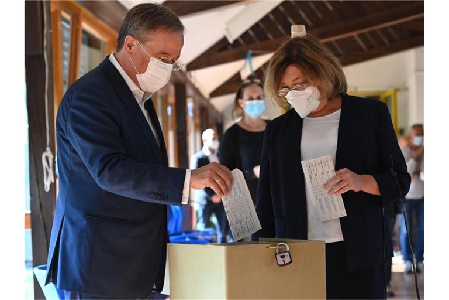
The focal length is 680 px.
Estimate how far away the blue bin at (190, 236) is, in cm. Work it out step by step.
Edge pixels: (169, 241), (216, 235)
True size ≈ 39.5 cm
Apparent size = √((216 - 169)² + (241 - 235)²) = 47 px
Distance = focal length × true size / apparent size = 680 × 39.5 / 47 = 571.5 cm
